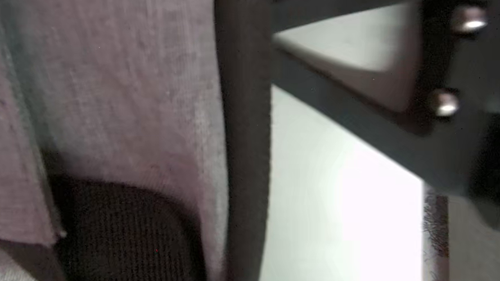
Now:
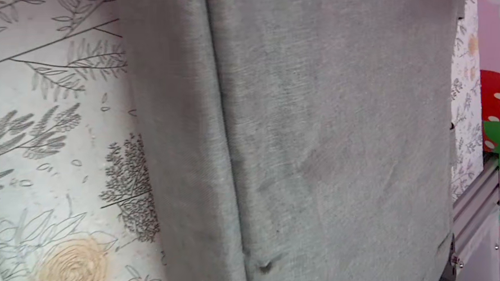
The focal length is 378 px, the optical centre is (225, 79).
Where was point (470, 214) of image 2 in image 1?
out of view
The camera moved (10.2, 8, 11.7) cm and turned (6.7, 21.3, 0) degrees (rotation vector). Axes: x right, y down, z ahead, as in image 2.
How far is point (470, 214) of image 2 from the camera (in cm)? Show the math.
In image 1: out of view, so can't triangulate
Estimated depth ≈ 53.8 cm
